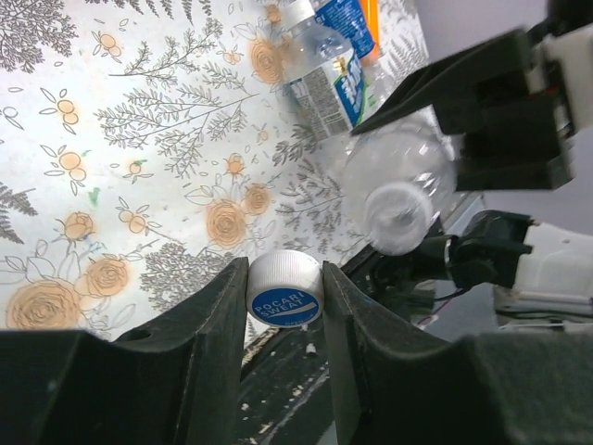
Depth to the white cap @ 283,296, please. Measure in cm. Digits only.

12.8

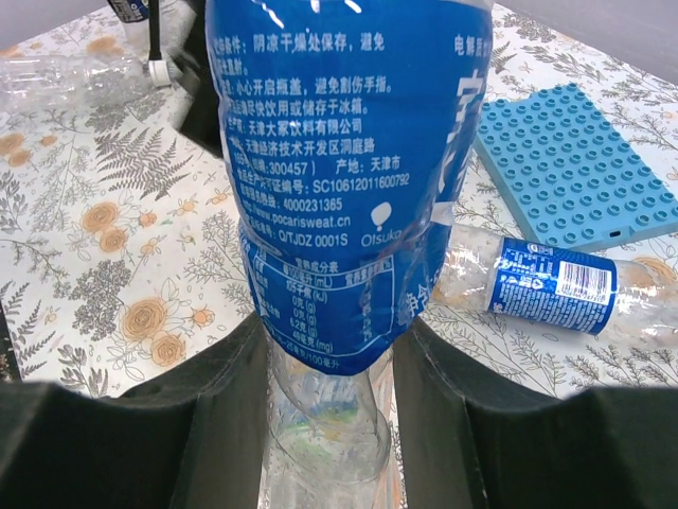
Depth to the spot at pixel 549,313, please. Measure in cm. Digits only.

29.0

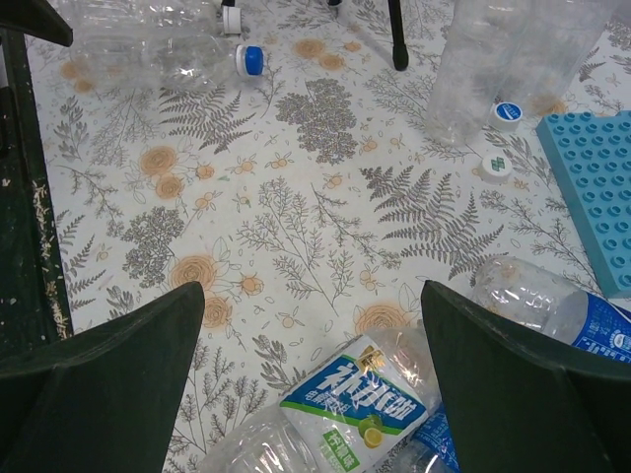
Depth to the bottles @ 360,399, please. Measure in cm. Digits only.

22.9

